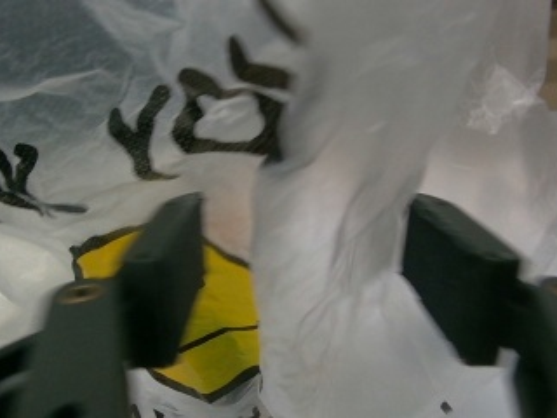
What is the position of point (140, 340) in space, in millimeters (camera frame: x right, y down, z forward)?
(-29, 28, 79)

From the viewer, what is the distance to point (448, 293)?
86mm

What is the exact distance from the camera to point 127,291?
77mm

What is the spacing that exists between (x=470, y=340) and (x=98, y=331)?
72 mm

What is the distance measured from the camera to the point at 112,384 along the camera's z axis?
0.052 metres

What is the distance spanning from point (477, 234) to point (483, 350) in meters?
0.025

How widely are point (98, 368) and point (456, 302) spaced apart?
71 millimetres

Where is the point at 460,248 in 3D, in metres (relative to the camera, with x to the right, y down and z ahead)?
(0.039, 0.008, 0.080)

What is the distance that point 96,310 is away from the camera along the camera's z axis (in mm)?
66

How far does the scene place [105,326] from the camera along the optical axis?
63mm

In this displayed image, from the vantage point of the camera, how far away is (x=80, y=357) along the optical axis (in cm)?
5.6

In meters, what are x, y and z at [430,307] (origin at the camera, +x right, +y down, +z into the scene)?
(0.038, 0.025, 0.094)

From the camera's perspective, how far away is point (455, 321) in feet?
0.272

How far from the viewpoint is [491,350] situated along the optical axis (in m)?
0.079

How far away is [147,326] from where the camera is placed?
0.079 metres
